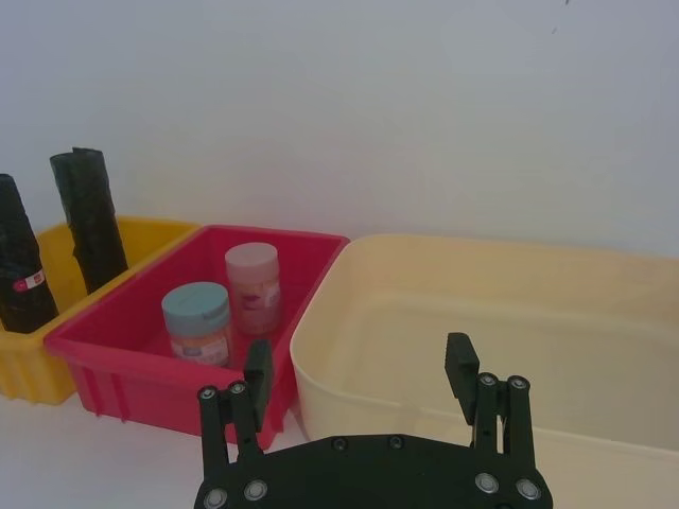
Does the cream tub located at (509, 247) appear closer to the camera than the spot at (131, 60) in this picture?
yep
